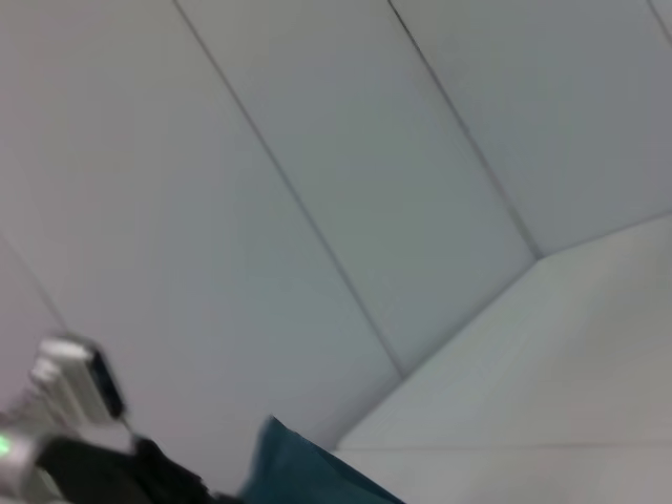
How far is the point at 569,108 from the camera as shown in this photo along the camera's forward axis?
106.0 centimetres

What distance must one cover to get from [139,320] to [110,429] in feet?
0.47

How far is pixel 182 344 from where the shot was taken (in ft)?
2.92

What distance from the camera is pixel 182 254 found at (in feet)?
3.01

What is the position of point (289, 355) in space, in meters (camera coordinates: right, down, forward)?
(-0.079, 0.152, 0.959)

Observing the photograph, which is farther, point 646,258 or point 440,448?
point 646,258

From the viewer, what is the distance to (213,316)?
92.0cm

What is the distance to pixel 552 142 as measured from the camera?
1.11 meters

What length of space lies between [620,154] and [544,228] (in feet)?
0.70

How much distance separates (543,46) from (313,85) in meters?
0.38

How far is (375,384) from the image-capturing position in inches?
39.93

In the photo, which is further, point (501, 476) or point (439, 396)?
point (439, 396)

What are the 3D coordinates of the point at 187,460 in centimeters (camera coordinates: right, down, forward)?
(-20.8, 27.7, 86.4)

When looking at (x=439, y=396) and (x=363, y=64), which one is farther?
(x=363, y=64)

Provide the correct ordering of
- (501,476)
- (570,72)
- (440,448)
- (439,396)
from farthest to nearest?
(570,72) → (439,396) → (440,448) → (501,476)

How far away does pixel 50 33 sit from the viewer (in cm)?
89.8

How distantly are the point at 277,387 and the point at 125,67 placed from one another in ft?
1.70

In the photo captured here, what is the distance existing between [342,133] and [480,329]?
40.1 cm

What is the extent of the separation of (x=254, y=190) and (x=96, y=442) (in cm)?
41.9

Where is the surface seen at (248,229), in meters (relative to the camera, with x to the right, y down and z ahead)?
(-0.142, -0.039, 0.970)

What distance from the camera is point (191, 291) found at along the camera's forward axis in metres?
0.91

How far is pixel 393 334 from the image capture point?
1050mm

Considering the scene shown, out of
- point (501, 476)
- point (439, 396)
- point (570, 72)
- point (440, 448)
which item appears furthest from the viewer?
point (570, 72)
